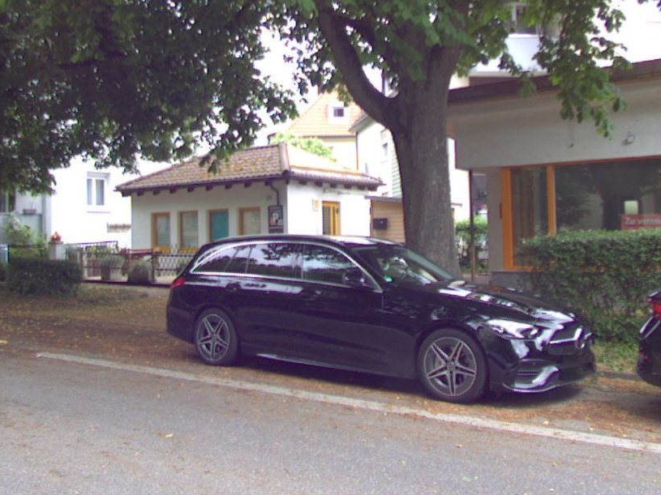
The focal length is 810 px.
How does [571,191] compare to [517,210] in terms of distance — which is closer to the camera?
[517,210]

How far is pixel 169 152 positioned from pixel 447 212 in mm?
9213

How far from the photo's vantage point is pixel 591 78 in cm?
984

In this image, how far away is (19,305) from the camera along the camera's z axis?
15137 millimetres

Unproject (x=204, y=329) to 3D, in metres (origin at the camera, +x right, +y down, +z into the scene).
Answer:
(-1.40, 0.88, 8.87)

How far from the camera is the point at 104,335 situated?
37.9 ft

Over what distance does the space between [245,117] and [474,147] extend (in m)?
4.77

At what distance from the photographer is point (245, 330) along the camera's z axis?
336 inches

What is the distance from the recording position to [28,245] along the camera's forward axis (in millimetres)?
26387

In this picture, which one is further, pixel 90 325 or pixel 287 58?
pixel 287 58

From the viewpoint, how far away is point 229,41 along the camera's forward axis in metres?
11.8

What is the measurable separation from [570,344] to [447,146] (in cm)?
409

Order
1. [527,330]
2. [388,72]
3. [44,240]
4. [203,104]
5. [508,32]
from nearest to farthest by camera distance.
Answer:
1. [527,330]
2. [508,32]
3. [388,72]
4. [203,104]
5. [44,240]

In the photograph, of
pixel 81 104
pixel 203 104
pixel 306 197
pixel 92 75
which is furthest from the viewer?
pixel 306 197

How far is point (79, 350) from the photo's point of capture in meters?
10.0

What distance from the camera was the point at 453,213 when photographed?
10753 millimetres

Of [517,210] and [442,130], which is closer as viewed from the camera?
[442,130]

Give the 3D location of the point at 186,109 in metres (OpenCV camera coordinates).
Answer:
(-3.07, -2.87, 16.99)

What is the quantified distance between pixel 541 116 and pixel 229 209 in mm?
10040

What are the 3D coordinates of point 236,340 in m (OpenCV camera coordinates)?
(-1.01, 0.96, 8.61)

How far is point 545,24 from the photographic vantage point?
1092 cm

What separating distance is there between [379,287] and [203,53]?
7836mm

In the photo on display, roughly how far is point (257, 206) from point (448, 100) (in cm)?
1182
